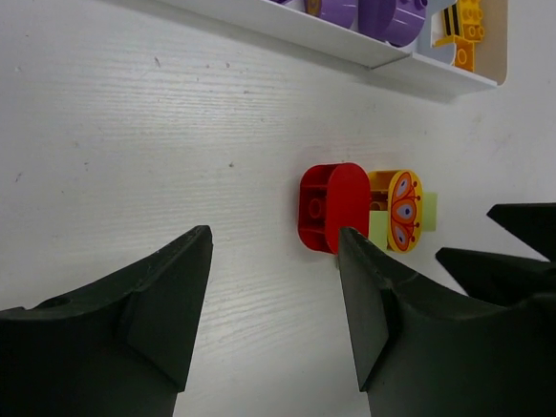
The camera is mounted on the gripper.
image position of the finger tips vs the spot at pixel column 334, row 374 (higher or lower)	higher
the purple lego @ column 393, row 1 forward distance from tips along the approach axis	0.18 m
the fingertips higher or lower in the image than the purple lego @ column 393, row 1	lower
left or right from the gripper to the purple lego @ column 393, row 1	right
